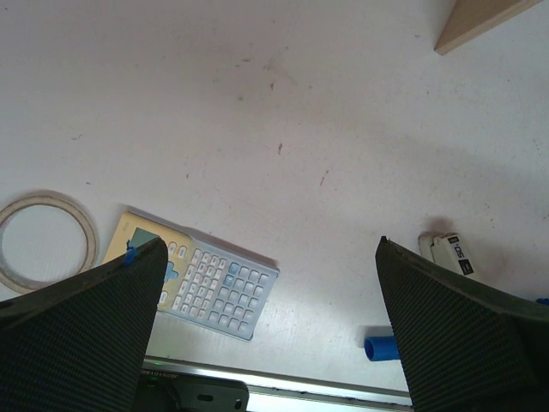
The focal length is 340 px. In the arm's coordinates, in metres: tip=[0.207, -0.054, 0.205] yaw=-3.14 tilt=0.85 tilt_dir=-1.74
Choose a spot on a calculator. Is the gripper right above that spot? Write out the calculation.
Calculator: at (193, 275)
Spot straight below the gripper: (234, 214)
Gap right in the image ≈ -0.040 m
Gap up in the image ≈ -0.057 m
Image right, in the arm's axes = (cos(yaw), sin(yaw)) = (cos(-3.14), sin(-3.14)) = (-1.000, -0.002)
Image up, in the arm's axes = (-sin(yaw), cos(yaw)) = (0.002, -1.000)
Move = gap right * image right + gap up * image up = -0.040 * (-1.000, -0.002) + (-0.057) * (0.002, -1.000) = (0.040, 0.057) m
Target = tip + move = (0.207, -0.054) + (0.040, 0.057) = (0.247, 0.003) m
Distance to move = sqrt(0.040^2 + 0.057^2) = 0.070 m
Lined up (within 0.02 m)? 0.070 >= 0.02, so no
